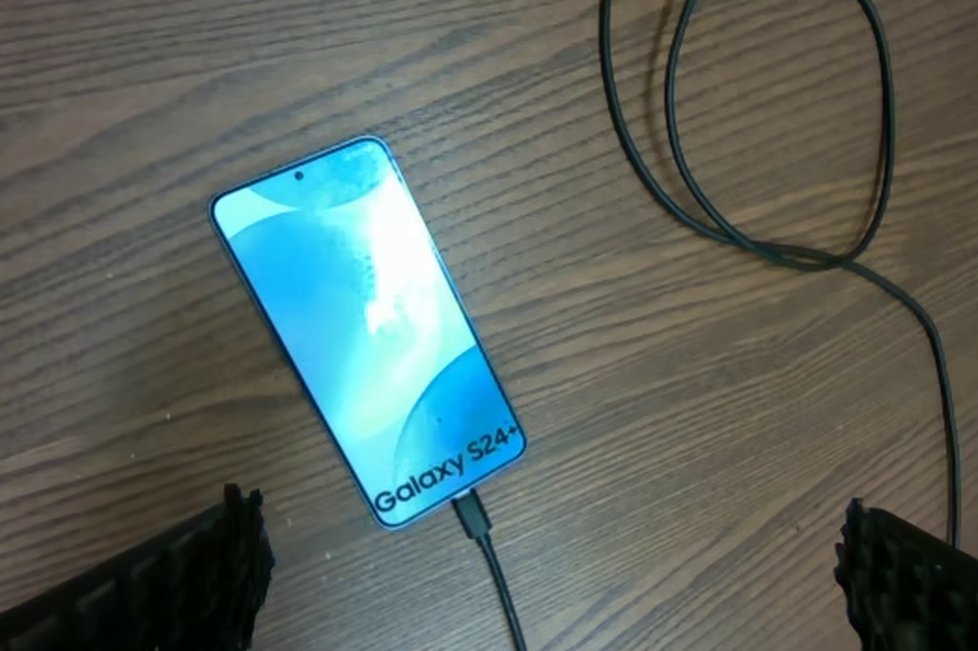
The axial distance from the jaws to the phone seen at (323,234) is 17 centimetres.
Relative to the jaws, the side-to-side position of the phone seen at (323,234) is 10 centimetres to the left.
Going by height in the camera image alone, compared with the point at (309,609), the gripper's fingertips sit higher.
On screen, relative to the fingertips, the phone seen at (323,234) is higher.
